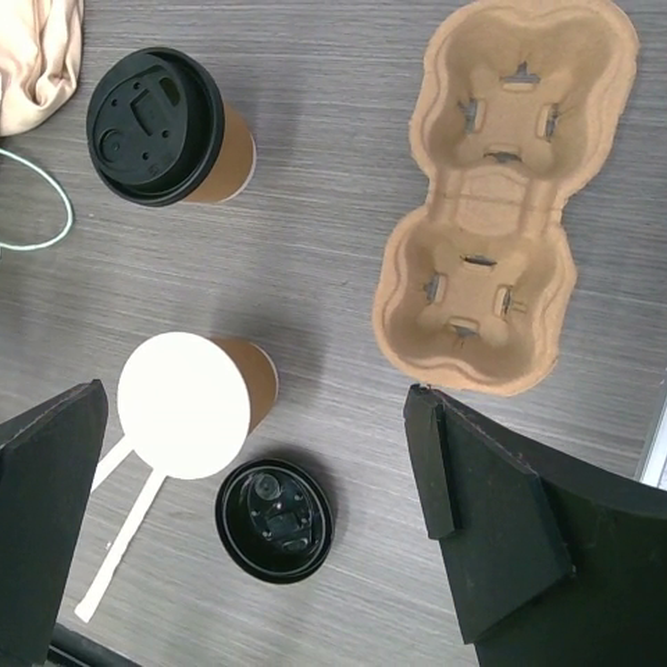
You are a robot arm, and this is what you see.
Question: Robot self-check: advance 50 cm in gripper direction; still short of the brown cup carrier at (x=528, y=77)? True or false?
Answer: False.

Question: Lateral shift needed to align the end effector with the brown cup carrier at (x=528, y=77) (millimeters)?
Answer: right by 158

